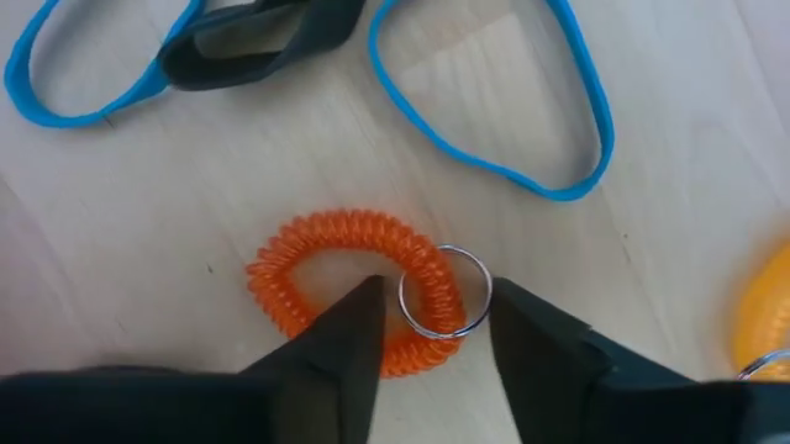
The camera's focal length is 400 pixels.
Seen from my wrist camera, is the orange coil keychain at pixel (760, 350) above or below my line, and how far? Nudge it 0.9 cm down.
Looking at the image, how far left or right of the fingertips is the orange coil keychain at pixel (760, 350)? My estimate is 8.2 cm right.
